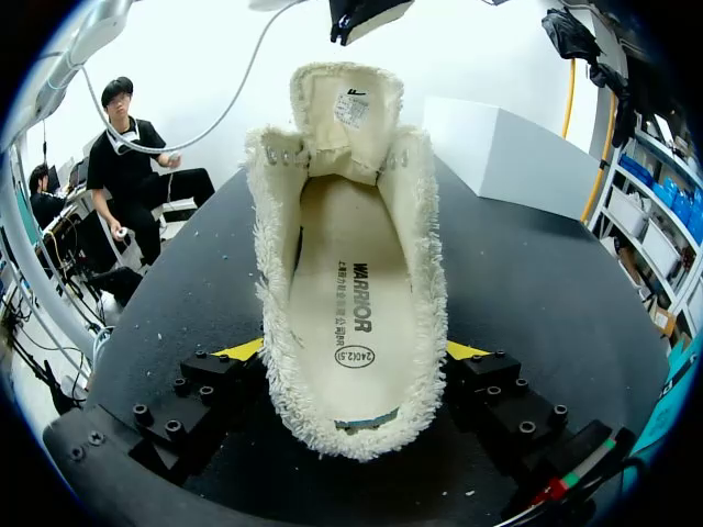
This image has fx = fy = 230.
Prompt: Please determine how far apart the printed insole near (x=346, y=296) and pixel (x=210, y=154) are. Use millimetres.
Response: 1840

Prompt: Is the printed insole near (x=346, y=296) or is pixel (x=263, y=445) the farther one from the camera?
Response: printed insole near (x=346, y=296)

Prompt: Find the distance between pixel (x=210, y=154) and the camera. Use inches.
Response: 54.1

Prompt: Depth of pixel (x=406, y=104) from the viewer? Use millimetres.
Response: 1176

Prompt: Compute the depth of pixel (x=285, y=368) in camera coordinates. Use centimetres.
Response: 7.1

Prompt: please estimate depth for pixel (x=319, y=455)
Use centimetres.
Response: 7.7

